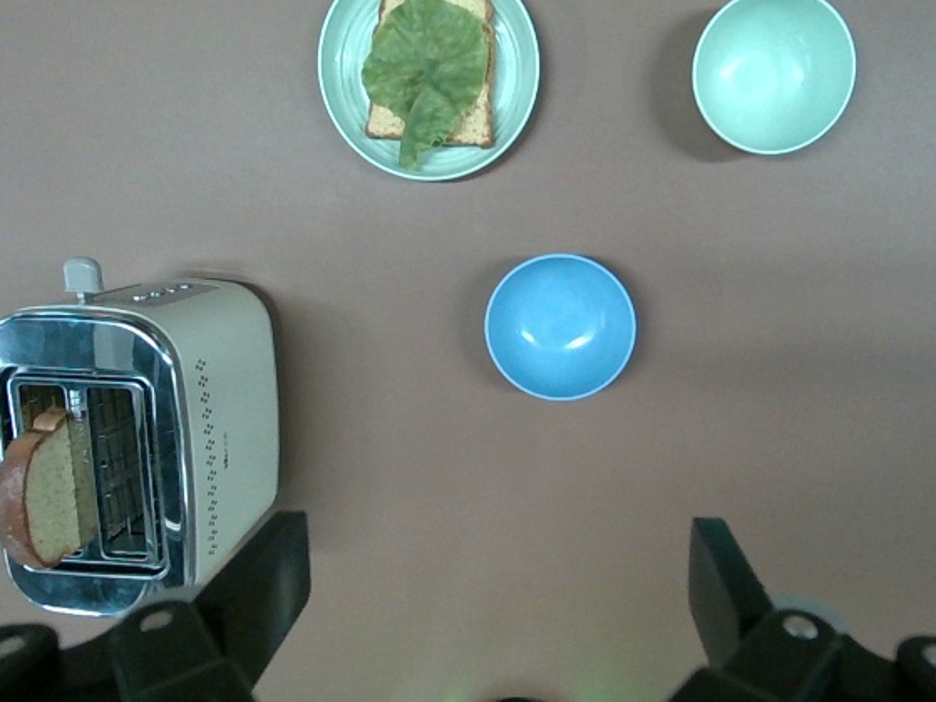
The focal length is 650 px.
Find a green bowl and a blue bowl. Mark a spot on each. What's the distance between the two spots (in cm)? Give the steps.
Green bowl: pixel (776, 52), depth: about 57.7 cm
Blue bowl: pixel (560, 324), depth: about 63.2 cm
Gap across the image: about 31.0 cm
Depth gap = 63.2 - 57.7 = 5.5 cm
Distance = sqrt(gap across the image^2 + depth gap^2) = sqrt(31.0^2 + 5.5^2) = 31.5 cm
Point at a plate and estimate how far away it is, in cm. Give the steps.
Pixel: (352, 19)
Edges: (318, 64), (540, 64)
Size in pixels = 540 - 318 = 222 px
Physical size: about 20.0 cm
Depth = focal length * physical size / size in pixels = 650 * 20.0 / 222 = 58.6 cm
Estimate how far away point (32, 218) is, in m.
0.640
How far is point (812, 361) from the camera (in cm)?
63.6
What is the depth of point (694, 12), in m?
0.585
